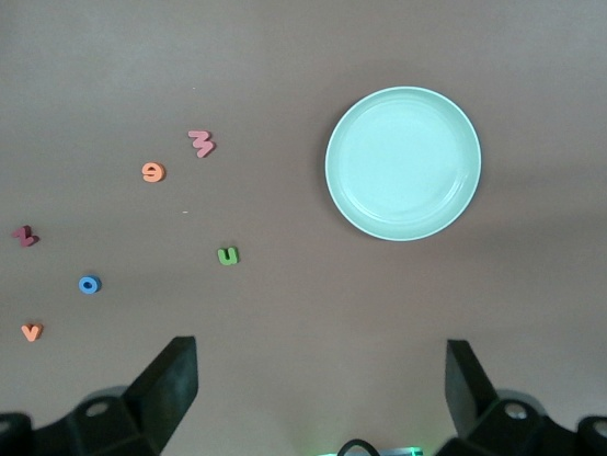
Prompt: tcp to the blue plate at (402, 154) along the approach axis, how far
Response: 401 millimeters

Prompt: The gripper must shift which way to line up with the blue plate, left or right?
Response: right

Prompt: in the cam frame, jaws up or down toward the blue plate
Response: up

